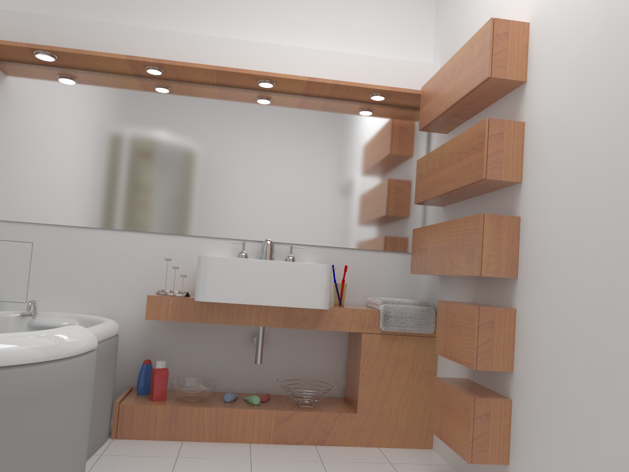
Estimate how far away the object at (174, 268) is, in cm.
288.0
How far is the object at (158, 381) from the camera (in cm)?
281.4
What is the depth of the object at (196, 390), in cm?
288.2
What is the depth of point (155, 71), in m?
2.980
